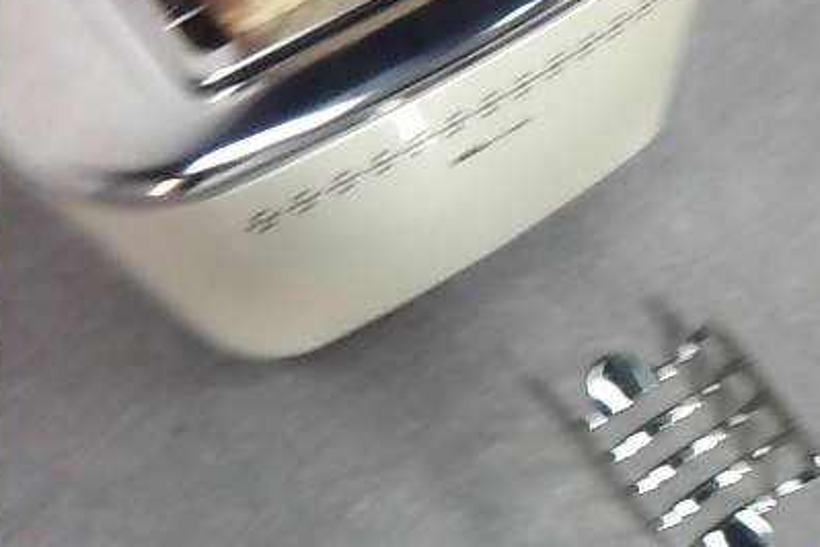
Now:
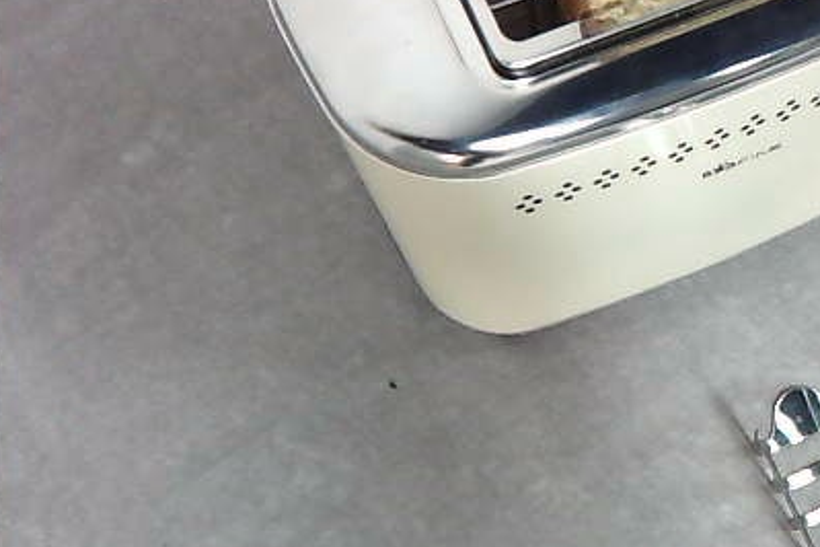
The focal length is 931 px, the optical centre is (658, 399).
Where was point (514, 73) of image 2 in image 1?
[210, 87]
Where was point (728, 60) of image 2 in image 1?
[437, 45]
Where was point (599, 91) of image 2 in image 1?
[305, 94]
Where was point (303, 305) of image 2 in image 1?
[64, 365]
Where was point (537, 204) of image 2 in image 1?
[275, 219]
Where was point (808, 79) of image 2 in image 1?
[534, 49]
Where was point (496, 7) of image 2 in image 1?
[180, 20]
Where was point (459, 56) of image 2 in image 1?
[138, 80]
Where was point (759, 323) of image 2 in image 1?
[559, 300]
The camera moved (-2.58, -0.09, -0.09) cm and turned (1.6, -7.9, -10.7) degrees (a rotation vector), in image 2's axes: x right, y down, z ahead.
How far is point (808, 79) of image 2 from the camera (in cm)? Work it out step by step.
In image 1: (534, 49)
Lens distortion: small
Without the rotation = (534, 49) rotated by (-1.6, 7.9, 10.7) degrees = (727, 75)
Disparity in x = 727 - 808 = -81 px
Pixels from centre = 727 - 658 = 69 px
Depth = (focal length * move right - pixels from centre * move ahead) / disparity = (931 * (-2.58) - 69 * (-0.09)) / (-81) = (-2401.98 - (-6.21)) / (-81) = -2395.77 / (-81) = 29.6 cm
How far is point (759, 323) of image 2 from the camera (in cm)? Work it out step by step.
In image 1: (559, 300)
Lens distortion: small
Without the rotation = (559, 300) rotated by (-1.6, 7.9, 10.7) degrees = (705, 322)
Disparity in x = 705 - 759 = -54 px
Pixels from centre = 705 - 658 = 47 px
Depth = (focal length * move right - pixels from centre * move ahead) / disparity = (931 * (-2.58) - 47 * (-0.09)) / (-54) = (-2401.98 - (-4.23)) / (-54) = -2397.75 / (-54) = 44.4 cm
